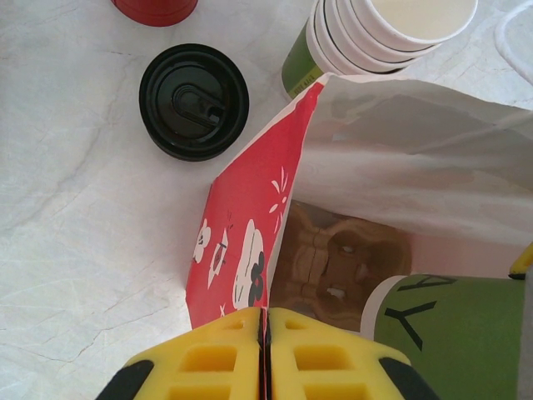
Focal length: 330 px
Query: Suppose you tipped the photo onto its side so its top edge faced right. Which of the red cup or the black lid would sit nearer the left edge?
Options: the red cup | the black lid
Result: the black lid
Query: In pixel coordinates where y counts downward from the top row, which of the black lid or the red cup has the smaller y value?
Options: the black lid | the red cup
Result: the red cup
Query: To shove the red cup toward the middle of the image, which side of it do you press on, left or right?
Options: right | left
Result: left
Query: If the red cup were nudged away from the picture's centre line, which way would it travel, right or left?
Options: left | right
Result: left
